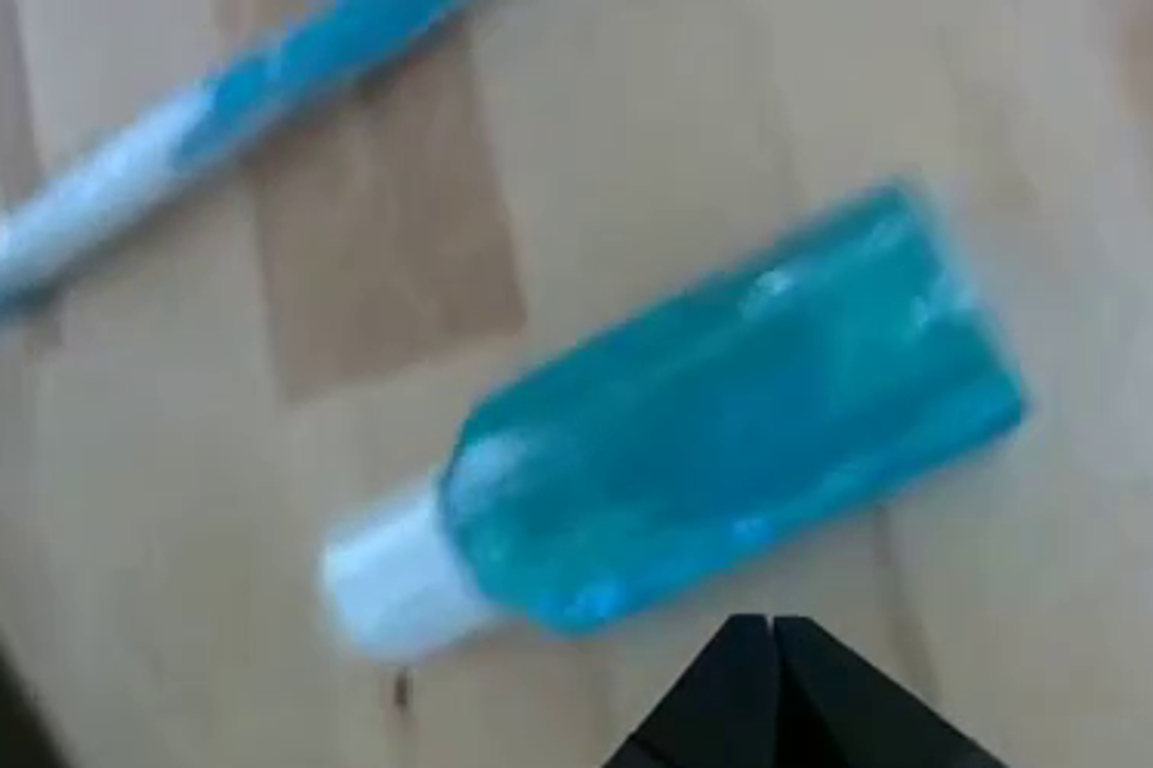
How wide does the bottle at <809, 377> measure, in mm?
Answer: Around 34 mm
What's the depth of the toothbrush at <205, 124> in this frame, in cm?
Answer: Around 16.4 cm
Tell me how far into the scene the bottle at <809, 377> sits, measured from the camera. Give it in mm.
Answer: Around 116 mm
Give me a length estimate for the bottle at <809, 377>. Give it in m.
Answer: Around 0.091 m
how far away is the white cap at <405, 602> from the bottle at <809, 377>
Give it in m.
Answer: Around 0.060 m
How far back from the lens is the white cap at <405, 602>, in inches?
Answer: Around 5.2 in
